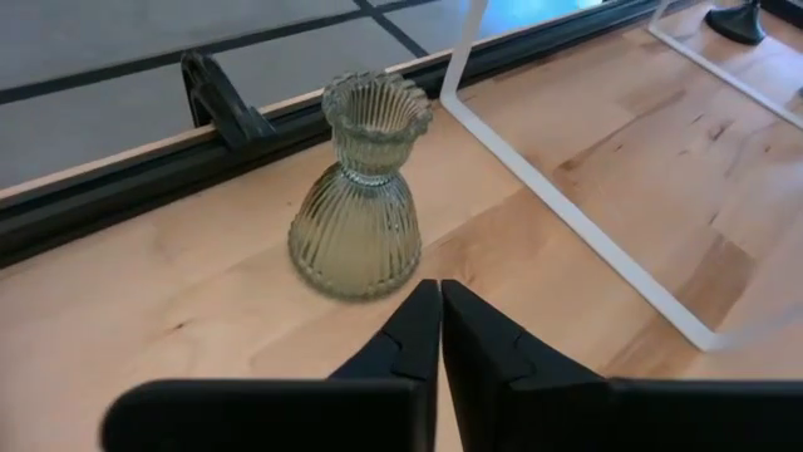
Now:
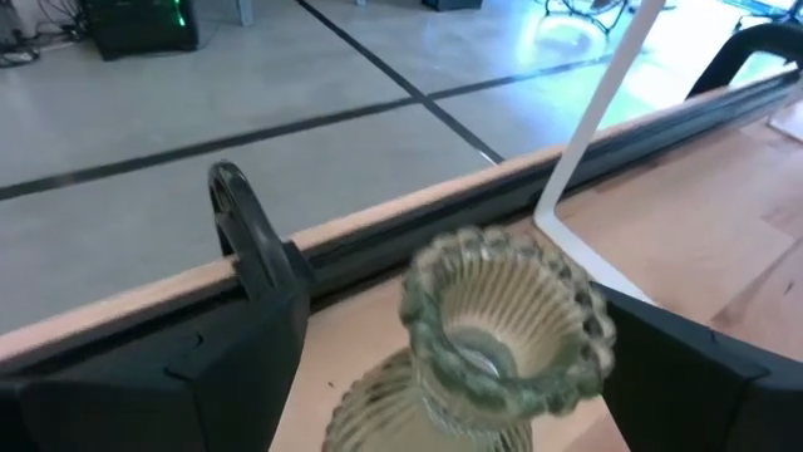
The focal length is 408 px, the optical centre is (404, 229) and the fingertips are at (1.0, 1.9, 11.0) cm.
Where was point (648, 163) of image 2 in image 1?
[539, 60]
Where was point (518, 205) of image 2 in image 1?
[428, 88]
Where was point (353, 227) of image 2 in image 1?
[300, 101]
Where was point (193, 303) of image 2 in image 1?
[188, 147]
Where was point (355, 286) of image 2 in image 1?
[302, 142]
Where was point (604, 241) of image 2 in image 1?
[495, 118]
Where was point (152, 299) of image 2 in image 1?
[153, 148]
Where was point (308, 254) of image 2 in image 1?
[267, 117]
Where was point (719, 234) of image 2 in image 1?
[581, 112]
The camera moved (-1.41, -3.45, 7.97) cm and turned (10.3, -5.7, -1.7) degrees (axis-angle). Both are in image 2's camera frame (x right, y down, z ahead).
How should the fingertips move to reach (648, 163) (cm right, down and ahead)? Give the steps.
Match in image 1: (539, 60)
Lens distortion: small
Corrected for the turn = (539, 60) rotated by (-10.3, 5.7, 1.7) degrees = (581, 141)
Disparity in x = 581 - 648 = -67 px
Pixels from centre = 581 - 404 = 177 px
Depth = (focal length · move right - pixels from centre · move ahead) / disparity = (408 · (-1.41) - 177 · 7.97) / (-67) = (-575.28 - 1410.69) / (-67) = -1985.97 / (-67) = 29.6 cm
Right of the camera ≈ 17.9 cm
Down from the camera ≈ -4.8 cm
From the fingertips = (right, down, depth) - fingertips = (17.9, -4.8, 29.6) - (1.0, 1.9, 11.0) = (16.9, -6.7, 18.6) cm
Would closing now pinch that exact spot? no
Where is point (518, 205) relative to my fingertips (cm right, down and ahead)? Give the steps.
Match in image 1: (428, 88)
Lens distortion: small
Corrected for the turn = (428, 88) rotated by (-10.3, 5.7, 1.7) degrees = (470, 166)
Disparity in x = 470 - 518 = -48 px
Pixels from centre = 470 - 404 = 66 px
Depth = (focal length · move right - pixels from centre · move ahead) / disparity = (408 · (-1.41) - 66 · 7.97) / (-48) = (-575.28 - 526.02) / (-48) = -1101.3 / (-48) = 22.9 cm
Right of the camera = (x - centre x) · depth / focal length = (518 - 404) · 22.9 / 408 = 6.4 cm
Down from the camera = (y - centre y) · depth / focal length = (205 - 229) · 22.9 / 408 = -1.3 cm
From the fingertips = (right, down, depth) - fingertips = (6.4, -1.3, 22.9) - (1.0, 1.9, 11.0) = (5.4, -3.2, 11.9) cm
Would closing now pinch that exact spot? no
